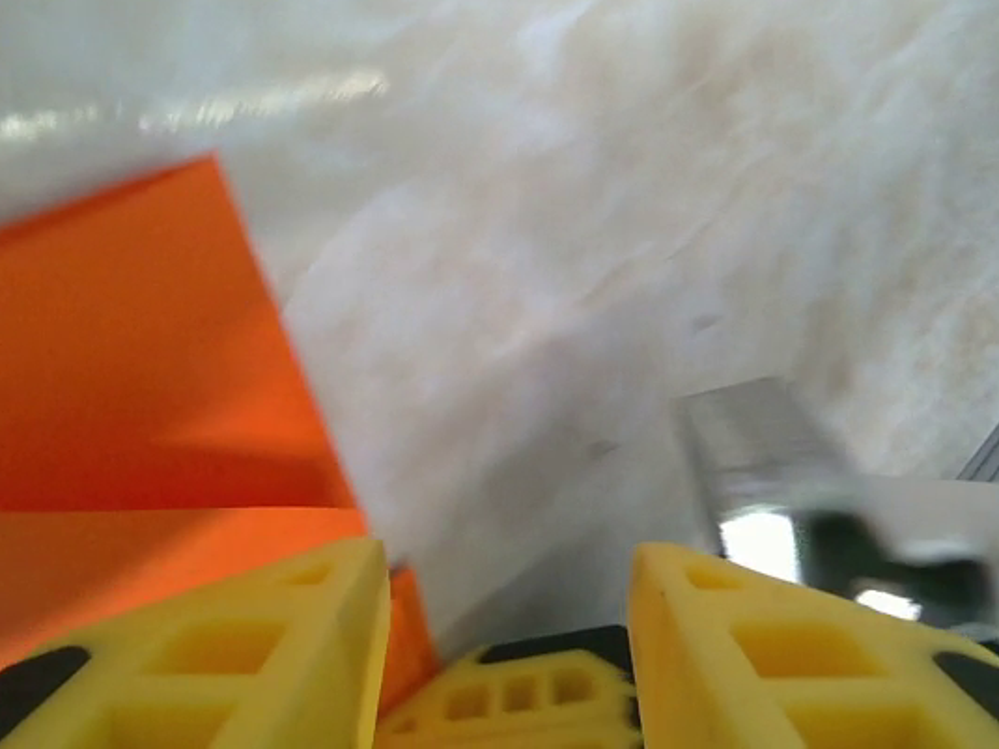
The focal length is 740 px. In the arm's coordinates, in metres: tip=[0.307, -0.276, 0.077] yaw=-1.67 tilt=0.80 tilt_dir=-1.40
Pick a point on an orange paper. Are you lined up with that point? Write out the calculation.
Orange paper: pixel (90, 359)
Where the gripper would land if lowered vertically: (282, 434)
Gap right in the picture: about -0.029 m
Gap up in the picture: about 0.021 m
Picture right, in the arm's axes = (cos(yaw), sin(yaw)) = (cos(-1.67), sin(-1.67)) = (-0.099, -0.995)
Picture up, in the arm's axes = (-sin(yaw), cos(yaw)) = (0.995, -0.099)
Move = gap right * picture right + gap up * picture up = -0.029 * (-0.099, -0.995) + 0.021 * (0.995, -0.099) = (0.024, 0.027) m
New position = tip + move = (0.307, -0.276) + (0.024, 0.027) = (0.331, -0.249) m
Length of the move = sqrt(0.024^2 + 0.027^2) = 0.036 m
Lined up (within 0.02 m)? 0.036 >= 0.02, so no
